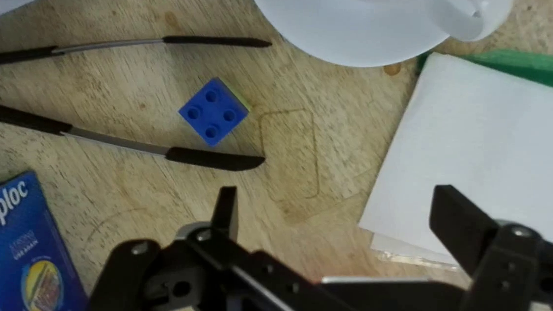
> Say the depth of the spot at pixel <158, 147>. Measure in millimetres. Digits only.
273
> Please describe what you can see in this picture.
A black gripper is over a stained wooden surface with a small blue block, two thin dark-tipped tools, a blue printed box, a white dish and cup, and some white sheets that look like paper or napkins.
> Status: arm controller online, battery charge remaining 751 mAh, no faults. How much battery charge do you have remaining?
751 mAh
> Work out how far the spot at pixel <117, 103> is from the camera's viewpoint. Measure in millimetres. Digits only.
267
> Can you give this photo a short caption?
A blue toy block lies on a worn wooden surface among white dishes, white paper and a blue box.
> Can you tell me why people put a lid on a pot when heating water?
A lid traps heat and steam, so the water boils sooner and less energy is wasted.
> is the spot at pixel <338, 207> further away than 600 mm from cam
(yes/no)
No.
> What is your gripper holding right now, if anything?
Nothing, it looks empty.
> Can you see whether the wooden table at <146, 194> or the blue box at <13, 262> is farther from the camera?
wooden table
